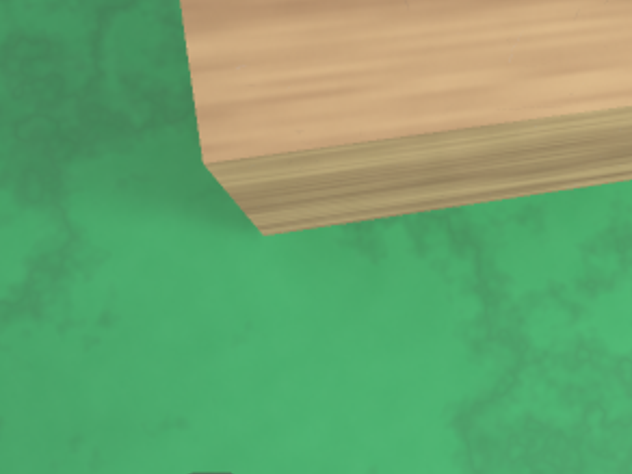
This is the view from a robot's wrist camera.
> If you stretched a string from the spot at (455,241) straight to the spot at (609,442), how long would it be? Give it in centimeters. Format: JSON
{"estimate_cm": 7.9}
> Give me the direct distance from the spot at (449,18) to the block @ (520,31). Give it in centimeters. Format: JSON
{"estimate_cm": 1.6}
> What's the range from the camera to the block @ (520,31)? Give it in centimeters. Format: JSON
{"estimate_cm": 14.5}
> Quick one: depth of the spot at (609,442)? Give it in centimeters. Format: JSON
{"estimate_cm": 19.6}
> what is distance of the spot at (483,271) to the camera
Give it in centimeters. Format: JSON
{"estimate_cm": 21.0}
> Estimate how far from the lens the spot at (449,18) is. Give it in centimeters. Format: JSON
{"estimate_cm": 14.7}
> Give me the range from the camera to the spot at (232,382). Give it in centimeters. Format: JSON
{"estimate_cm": 21.0}
